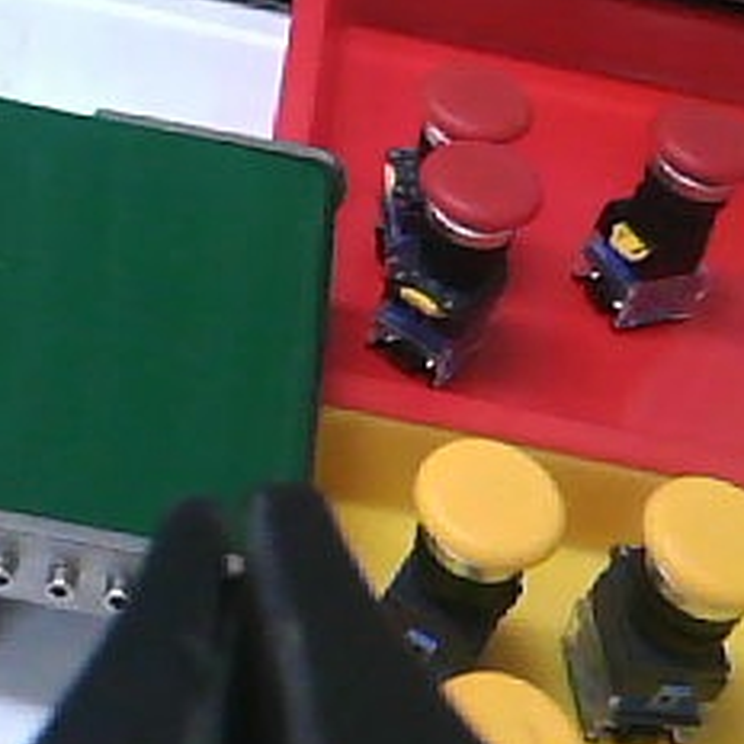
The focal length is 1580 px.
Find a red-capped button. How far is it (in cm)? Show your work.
Location: (473, 104)
Edges: (424, 104), (530, 104)
Span in the image = 530 − 424 = 106 px
Actual span ≈ 3.5 cm
Depth = focal length × actual span / span in the image = 1580 × 3.5 / 106 = 52.2 cm
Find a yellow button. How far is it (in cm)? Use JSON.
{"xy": [719, 559], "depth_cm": 38.9}
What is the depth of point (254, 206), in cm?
46.5
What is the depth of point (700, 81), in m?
0.656
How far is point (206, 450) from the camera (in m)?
0.396
